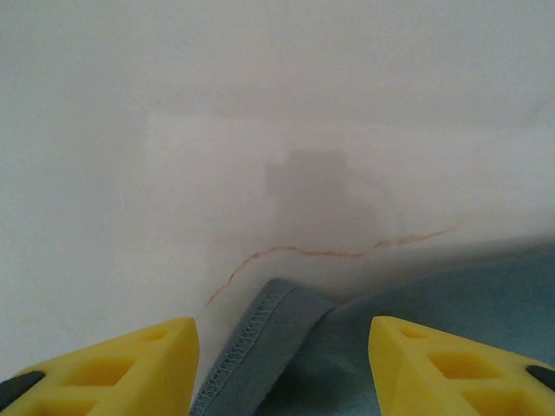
Operator: From the wrist cam's point of view, where is the cloth at (x=299, y=363) relative to the gripper's aim, horizontally and vertically? No need to be exact. Answer in a sentence.
Robot: In the wrist camera view, aligning the jaws with the cloth at (x=299, y=363) takes a move of 0 inches to the right and 1 inch down.
